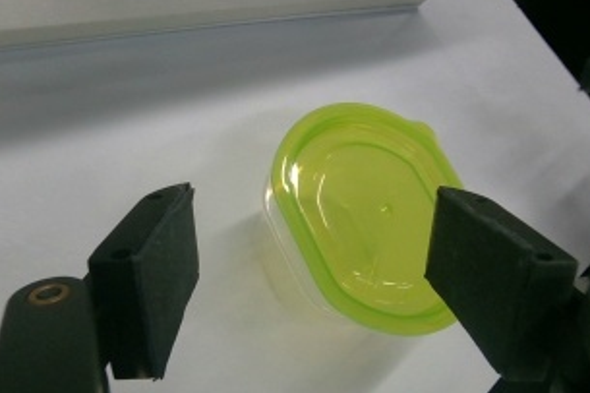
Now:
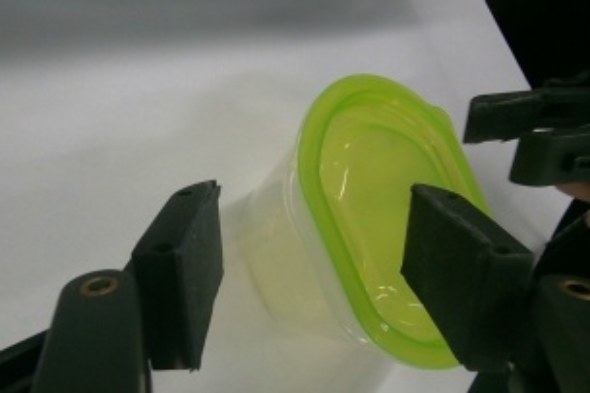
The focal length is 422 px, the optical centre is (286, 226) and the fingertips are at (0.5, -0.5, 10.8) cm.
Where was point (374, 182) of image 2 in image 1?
[355, 188]
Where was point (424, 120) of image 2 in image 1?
[404, 134]
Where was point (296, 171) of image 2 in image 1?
[271, 187]
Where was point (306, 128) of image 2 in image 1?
[280, 150]
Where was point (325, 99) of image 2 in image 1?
[300, 126]
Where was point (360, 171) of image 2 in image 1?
[337, 181]
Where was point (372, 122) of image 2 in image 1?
[349, 140]
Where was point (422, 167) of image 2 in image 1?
[405, 173]
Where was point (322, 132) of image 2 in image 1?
[294, 152]
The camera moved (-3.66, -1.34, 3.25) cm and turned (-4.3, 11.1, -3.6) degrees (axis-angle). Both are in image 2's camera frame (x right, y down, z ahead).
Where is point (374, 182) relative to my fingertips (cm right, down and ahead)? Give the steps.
In image 1: (355, 188)
Lens distortion: small
Corrected for the turn = (355, 188) rotated by (4.3, -11.1, 3.6) degrees = (276, 158)
Disparity in x = 276 - 374 = -98 px
Pixels from centre = 276 - 286 = -10 px
Depth = (focal length * move right - pixels from centre * move ahead) / disparity = (422 * (-3.66) - (-10) * 3.25) / (-98) = (-1544.52 - (-32.5)) / (-98) = -1512.02 / (-98) = 15.4 cm
Right of the camera = (x - centre x) * depth / focal length = (374 - 286) * 15.4 / 422 = 3.2 cm
Down from the camera = (y - centre y) * depth / focal length = (182 - 226) * 15.4 / 422 = -1.6 cm
From the fingertips = (right, down, depth) - fingertips = (3.2, -1.6, 15.4) - (0.5, -0.5, 10.8) = (2.7, -1.1, 4.6) cm
Would closing now pinch that exact spot? no
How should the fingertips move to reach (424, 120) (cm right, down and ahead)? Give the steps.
In image 1: (404, 134)
Lens distortion: small
Corrected for the turn = (404, 134) rotated by (4.3, -11.1, 3.6) degrees = (327, 109)
Disparity in x = 327 - 424 = -97 px
Pixels from centre = 327 - 286 = 41 px
Depth = (focal length * move right - pixels from centre * move ahead) / disparity = (422 * (-3.66) - 41 * 3.25) / (-97) = (-1544.52 - 133.25) / (-97) = -1677.77 / (-97) = 17.3 cm
Right of the camera = (x - centre x) * depth / focal length = (424 - 286) * 17.3 / 422 = 5.7 cm
Down from the camera = (y - centre y) * depth / focal length = (120 - 226) * 17.3 / 422 = -4.3 cm
From the fingertips = (right, down, depth) - fingertips = (5.7, -4.3, 17.3) - (0.5, -0.5, 10.8) = (5.2, -3.8, 6.5) cm
Would closing now pinch that exact spot? no
